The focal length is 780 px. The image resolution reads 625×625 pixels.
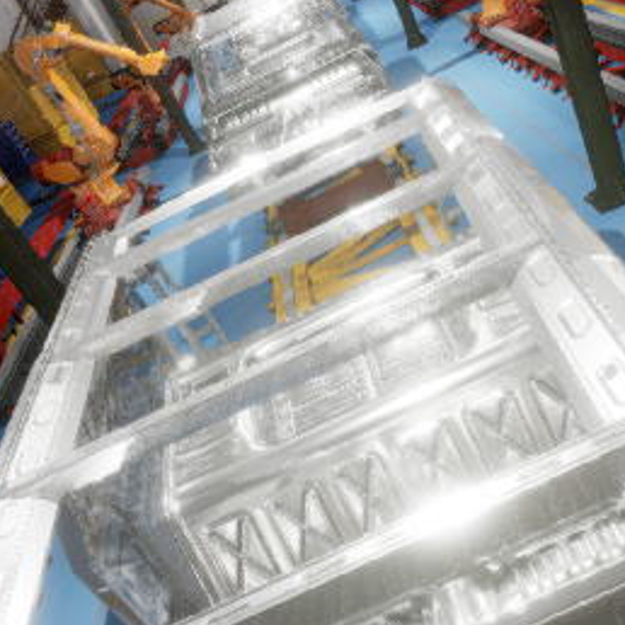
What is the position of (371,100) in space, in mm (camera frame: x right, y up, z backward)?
(561, 1776, -6887)

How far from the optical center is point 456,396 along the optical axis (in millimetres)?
2736

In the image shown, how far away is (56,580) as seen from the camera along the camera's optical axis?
484 cm

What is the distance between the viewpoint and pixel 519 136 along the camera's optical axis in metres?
7.46

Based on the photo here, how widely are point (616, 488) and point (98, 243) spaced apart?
2.56 metres

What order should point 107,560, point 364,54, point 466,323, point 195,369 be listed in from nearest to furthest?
point 107,560 → point 466,323 → point 195,369 → point 364,54

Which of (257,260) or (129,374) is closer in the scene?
(257,260)

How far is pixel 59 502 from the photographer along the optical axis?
5.60 feet

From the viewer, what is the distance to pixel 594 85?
5.14 metres

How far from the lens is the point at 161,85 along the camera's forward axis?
12840 millimetres

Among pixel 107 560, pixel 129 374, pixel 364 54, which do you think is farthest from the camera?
pixel 364 54

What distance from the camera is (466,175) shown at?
2.10 metres

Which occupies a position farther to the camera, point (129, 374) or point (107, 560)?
point (129, 374)

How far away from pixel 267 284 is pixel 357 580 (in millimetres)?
6280

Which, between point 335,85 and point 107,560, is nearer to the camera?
point 107,560

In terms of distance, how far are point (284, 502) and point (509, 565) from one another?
859mm

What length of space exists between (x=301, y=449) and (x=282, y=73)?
5.64 m

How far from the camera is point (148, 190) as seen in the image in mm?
11909

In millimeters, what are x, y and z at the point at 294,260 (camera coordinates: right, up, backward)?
(-34, 132, -2196)

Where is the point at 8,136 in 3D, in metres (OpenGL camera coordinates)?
(-6.15, 3.52, -18.09)

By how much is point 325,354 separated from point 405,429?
123 centimetres

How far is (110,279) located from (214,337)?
3978mm

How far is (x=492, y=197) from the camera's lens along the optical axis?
6.15 feet
